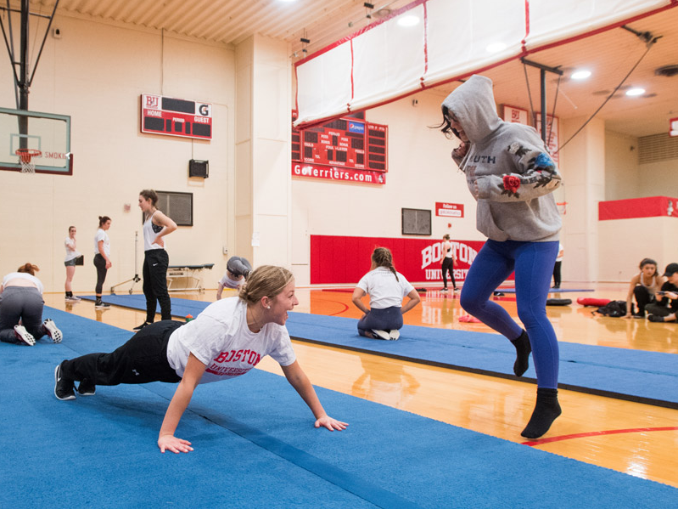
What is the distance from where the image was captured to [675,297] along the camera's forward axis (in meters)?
6.74

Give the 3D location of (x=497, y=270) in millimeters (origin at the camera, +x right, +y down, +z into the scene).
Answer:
(725, 74, 2547)

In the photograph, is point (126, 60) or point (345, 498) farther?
point (126, 60)

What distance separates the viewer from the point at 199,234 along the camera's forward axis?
1332 cm

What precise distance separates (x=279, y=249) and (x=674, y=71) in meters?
11.5

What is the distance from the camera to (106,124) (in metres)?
12.3

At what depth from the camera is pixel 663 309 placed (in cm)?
689

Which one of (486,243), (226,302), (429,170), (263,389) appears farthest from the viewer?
(429,170)

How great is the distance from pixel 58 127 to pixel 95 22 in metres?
4.04

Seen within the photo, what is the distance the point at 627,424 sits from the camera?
2.48 metres

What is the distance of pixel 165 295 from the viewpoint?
553 centimetres

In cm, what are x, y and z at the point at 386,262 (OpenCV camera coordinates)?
(44, 7, 522)

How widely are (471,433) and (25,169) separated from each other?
30.5 feet

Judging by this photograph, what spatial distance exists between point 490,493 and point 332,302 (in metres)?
8.16

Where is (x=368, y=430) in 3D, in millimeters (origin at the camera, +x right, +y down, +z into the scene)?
(124, 729, 2322)

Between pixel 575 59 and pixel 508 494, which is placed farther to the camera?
pixel 575 59

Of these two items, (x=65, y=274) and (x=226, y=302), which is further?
(x=65, y=274)

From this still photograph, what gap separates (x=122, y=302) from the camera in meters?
9.31

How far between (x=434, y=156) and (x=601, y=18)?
35.6 ft

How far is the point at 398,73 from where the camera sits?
30.1 ft

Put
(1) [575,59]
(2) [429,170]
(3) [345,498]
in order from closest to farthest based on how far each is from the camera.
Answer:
(3) [345,498]
(1) [575,59]
(2) [429,170]

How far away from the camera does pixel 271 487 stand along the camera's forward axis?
170 centimetres

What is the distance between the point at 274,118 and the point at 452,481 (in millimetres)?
12465
